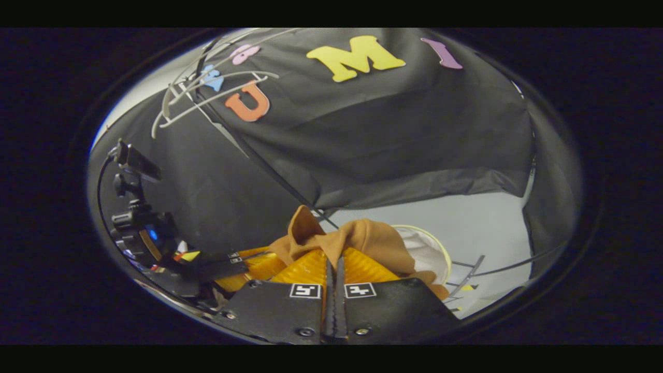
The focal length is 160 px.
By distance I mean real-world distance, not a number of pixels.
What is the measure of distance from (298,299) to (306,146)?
3.159 ft

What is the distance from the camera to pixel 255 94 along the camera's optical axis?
59.9 cm

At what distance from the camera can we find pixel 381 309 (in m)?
0.05

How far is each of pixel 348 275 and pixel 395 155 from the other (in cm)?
93.4

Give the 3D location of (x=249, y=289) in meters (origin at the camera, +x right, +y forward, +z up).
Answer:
(-0.045, 0.061, -0.057)

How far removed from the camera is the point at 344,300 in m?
0.06

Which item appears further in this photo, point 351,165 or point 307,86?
point 351,165

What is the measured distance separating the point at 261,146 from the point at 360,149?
65.3cm

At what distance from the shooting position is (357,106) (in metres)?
0.65

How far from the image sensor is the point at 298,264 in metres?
0.11

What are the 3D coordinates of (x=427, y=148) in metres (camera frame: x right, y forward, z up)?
(0.554, 0.736, 0.330)

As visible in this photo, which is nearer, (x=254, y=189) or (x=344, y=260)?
(x=344, y=260)

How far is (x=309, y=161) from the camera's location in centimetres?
102.5

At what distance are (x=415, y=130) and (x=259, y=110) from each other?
89.7 cm

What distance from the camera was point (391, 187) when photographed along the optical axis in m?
1.05

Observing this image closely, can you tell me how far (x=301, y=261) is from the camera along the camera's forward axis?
0.11m

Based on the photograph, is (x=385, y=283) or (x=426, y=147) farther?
(x=426, y=147)

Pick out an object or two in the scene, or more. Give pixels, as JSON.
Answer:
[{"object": "garment", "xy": [357, 238]}, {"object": "white hangers", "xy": [207, 96]}, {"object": "white laundry hamper", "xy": [430, 251]}]
